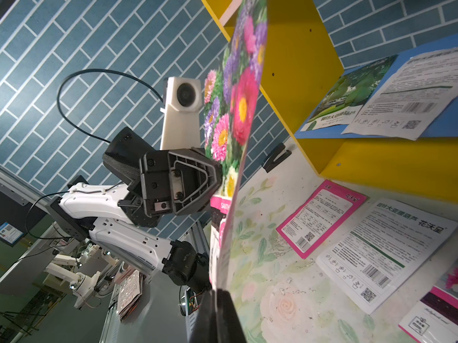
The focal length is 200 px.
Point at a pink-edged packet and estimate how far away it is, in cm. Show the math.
Location: (333, 202)
Edges: (289, 244), (347, 188)
Apparent size = √((347 − 289)² + (244 − 188)²) = 81 px
True size ≈ 17.5 cm
Distance from the camera = focal length × true size / apparent size = 200 × 17.5 / 81 = 43.2 cm
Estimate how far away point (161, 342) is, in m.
0.547
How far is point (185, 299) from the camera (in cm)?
58.1
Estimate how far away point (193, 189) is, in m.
0.221
